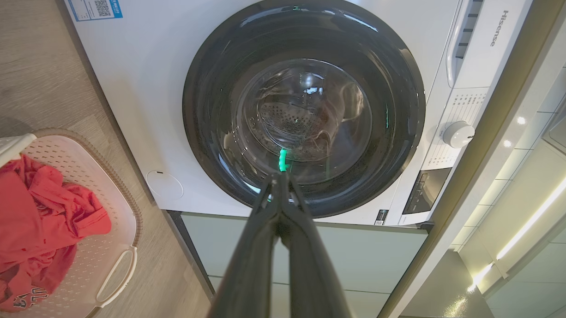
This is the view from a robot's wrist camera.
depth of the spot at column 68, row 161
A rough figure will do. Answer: 376mm
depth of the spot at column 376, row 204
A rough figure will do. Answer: 581mm
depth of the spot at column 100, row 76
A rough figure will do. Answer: 483mm
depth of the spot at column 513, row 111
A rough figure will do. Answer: 372mm
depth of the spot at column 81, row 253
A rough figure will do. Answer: 440mm
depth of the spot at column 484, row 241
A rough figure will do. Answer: 1197mm
